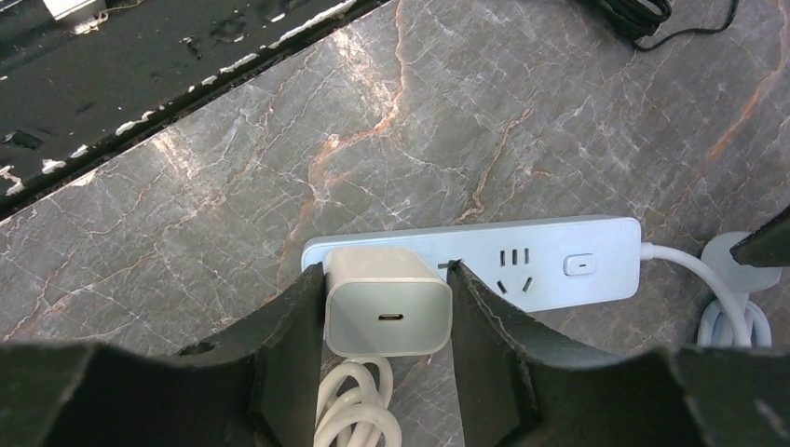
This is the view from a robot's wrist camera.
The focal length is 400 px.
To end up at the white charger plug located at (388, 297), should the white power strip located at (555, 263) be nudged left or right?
left
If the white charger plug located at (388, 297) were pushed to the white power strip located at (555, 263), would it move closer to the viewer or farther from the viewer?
farther
